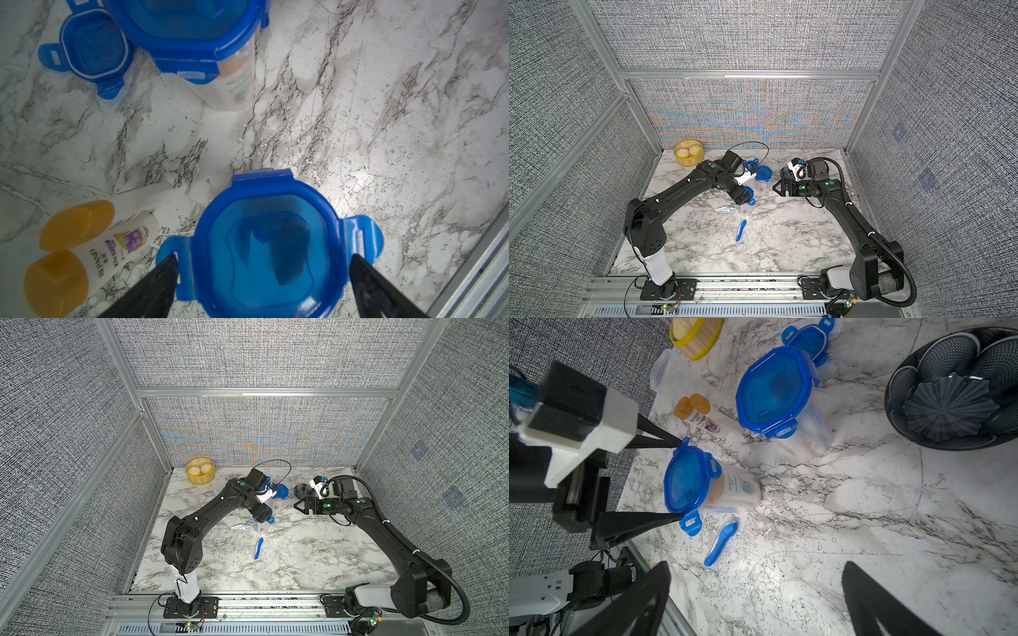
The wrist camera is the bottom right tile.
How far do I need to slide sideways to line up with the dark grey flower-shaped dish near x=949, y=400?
22.1 cm right
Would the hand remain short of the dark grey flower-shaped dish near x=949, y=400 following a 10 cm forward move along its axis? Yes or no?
yes
